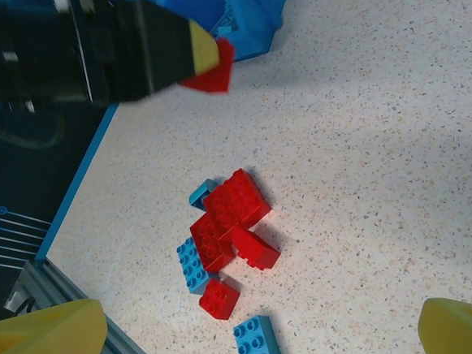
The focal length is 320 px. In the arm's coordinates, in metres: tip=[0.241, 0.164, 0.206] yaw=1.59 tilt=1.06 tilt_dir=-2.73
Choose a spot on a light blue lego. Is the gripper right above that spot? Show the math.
Light blue lego: pixel (196, 199)
Where the gripper would land: (408, 341)
Gap right in the picture ≈ -0.204 m
Gap up in the picture ≈ 0.166 m
Picture right, in the arm's axes = (cos(yaw), sin(yaw)) = (cos(1.59), sin(1.59)) = (-0.019, 1.000)
Picture up, in the arm's axes = (-sin(yaw), cos(yaw)) = (-1.000, -0.019)
Move = gap right × picture right + gap up × picture up = -0.204 × (-0.019, 1.000) + 0.166 × (-1.000, -0.019) = (-0.162, -0.207) m
Goal = tip + move = (0.241, 0.164) + (-0.162, -0.207) = (0.079, -0.043) m
Length of the move = √((-0.162)² + (-0.207)²) = 0.263 m
Lined up (within 0.02 m)? 0.263 ≥ 0.02, so no
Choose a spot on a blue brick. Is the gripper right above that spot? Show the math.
Blue brick: pixel (257, 347)
Where the gripper would land: (408, 341)
Gap right in the picture ≈ -0.121 m
Gap up in the picture ≈ -0.001 m
Picture right, in the arm's axes = (cos(yaw), sin(yaw)) = (cos(1.59), sin(1.59)) = (-0.019, 1.000)
Picture up, in the arm's axes = (-sin(yaw), cos(yaw)) = (-1.000, -0.019)
Move = gap right × picture right + gap up × picture up = -0.121 × (-0.019, 1.000) + (-0.001) × (-1.000, -0.019) = (0.003, -0.121) m
Goal = tip + move = (0.241, 0.164) + (0.003, -0.121) = (0.244, 0.043) m
Length of the move = √(0.003² + (-0.121)²) = 0.121 m
Lined up (within 0.02 m)? 0.121 ≥ 0.02, so no
